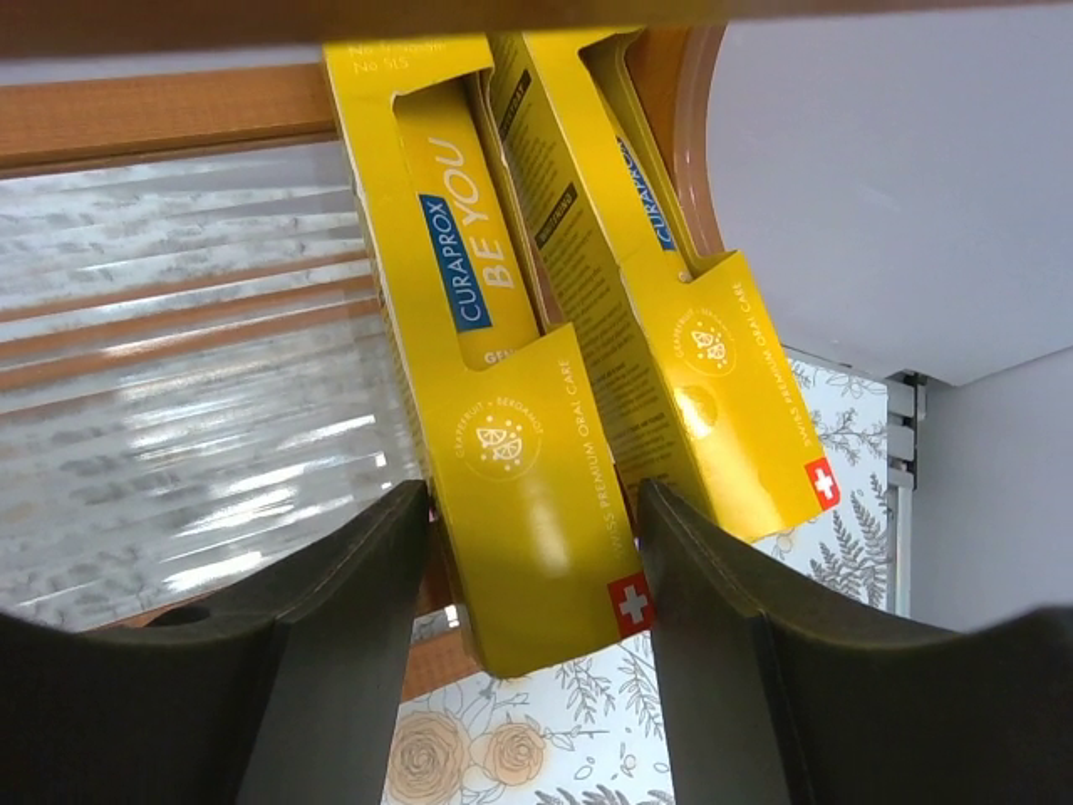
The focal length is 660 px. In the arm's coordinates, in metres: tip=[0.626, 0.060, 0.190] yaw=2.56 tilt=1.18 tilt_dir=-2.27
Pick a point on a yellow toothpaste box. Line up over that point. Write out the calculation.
Yellow toothpaste box: at (505, 420)
Spot straight below the gripper: (531, 494)
Gap right in the picture ≈ -0.012 m
Gap up in the picture ≈ 0.010 m
Picture right, in the arm's axes = (cos(yaw), sin(yaw)) = (cos(2.56), sin(2.56)) = (-0.836, 0.549)
Picture up, in the arm's axes = (-sin(yaw), cos(yaw)) = (-0.549, -0.836)
Move = gap right * picture right + gap up * picture up = -0.012 * (-0.836, 0.549) + 0.010 * (-0.549, -0.836) = (0.005, -0.015) m
New position = tip + move = (0.626, 0.060) + (0.005, -0.015) = (0.631, 0.045) m
Length of the move = sqrt(0.005^2 + (-0.015)^2) = 0.016 m
Lined up before the move (within 0.02 m)? 0.016 < 0.02, so yes
